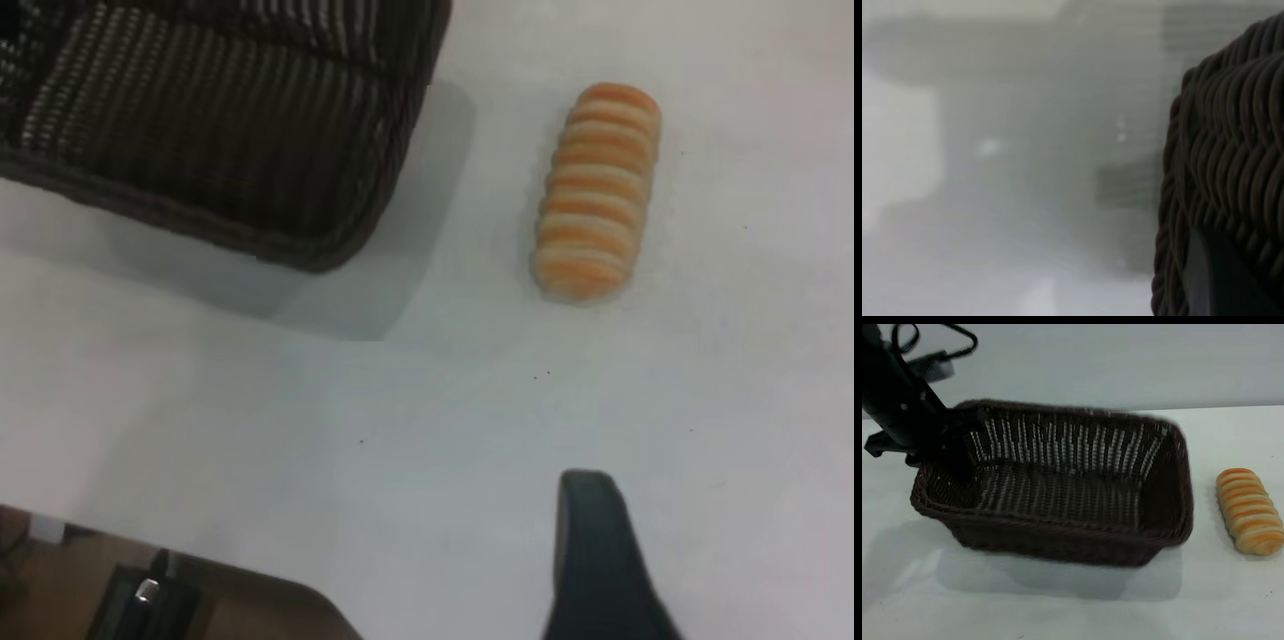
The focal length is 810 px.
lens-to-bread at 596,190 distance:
48.5 centimeters
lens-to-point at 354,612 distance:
45.5 centimeters
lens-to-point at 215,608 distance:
46.6 centimeters
